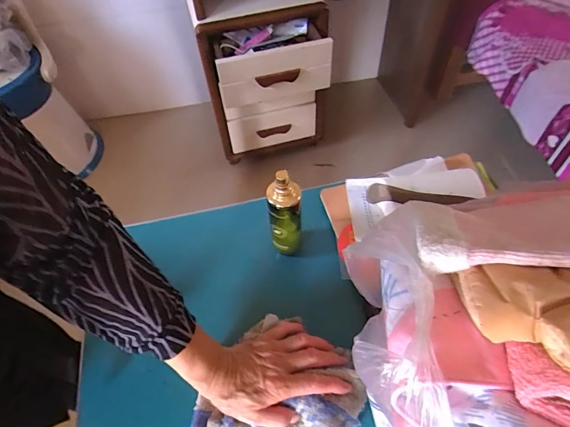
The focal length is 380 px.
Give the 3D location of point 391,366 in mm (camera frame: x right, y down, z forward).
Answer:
(63, 90, 226)

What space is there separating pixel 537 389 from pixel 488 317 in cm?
4.2

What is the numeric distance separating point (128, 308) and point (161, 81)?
4.912 ft

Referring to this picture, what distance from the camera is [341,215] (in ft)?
1.934

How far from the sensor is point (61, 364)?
509mm

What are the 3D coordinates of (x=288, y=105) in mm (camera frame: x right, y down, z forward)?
(13, -372, 1323)

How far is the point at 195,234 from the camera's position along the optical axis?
0.616m

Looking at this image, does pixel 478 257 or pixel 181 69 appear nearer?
pixel 478 257

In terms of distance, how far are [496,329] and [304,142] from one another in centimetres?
137.0

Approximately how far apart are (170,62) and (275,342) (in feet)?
4.763

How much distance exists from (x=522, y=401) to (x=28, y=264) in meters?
0.354

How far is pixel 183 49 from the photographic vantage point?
5.048ft

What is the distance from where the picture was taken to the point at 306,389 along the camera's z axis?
427 mm

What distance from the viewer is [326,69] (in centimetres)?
110.8

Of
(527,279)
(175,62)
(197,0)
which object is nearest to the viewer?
(527,279)

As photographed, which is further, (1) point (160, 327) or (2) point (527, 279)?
(1) point (160, 327)

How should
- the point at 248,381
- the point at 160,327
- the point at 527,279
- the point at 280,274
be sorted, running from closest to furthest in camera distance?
the point at 527,279, the point at 160,327, the point at 248,381, the point at 280,274

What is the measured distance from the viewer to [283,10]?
1.125 m

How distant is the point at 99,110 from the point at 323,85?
114.9 centimetres

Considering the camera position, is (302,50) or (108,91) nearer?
(302,50)

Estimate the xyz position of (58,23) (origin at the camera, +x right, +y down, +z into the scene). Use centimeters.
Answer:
(-82.9, -69.8, 140.5)

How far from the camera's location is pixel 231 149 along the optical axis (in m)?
1.471

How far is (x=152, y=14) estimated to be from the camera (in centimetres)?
148.8
